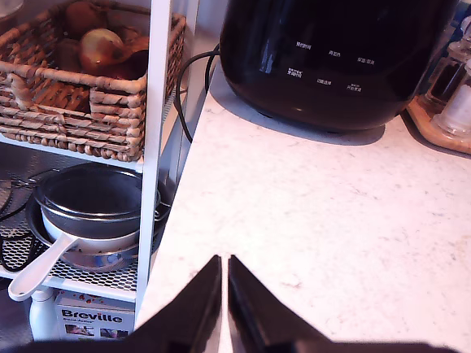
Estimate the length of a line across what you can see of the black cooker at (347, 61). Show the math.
Actual span ≈ 21.4 cm
Opposite edges: (221, 61), (428, 61)
Apparent span = 428 - 221 = 207 px
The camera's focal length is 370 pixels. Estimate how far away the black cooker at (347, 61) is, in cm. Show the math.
Depth = focal length × actual span / apparent span = 370 × 21.4 / 207 = 38.3 cm
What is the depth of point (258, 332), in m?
0.082
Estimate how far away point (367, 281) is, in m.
0.279
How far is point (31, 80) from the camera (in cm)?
42.1
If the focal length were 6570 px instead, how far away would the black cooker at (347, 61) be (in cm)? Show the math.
Depth = focal length × actual span / apparent span = 6570 × 21.4 / 207 = 679.2 cm
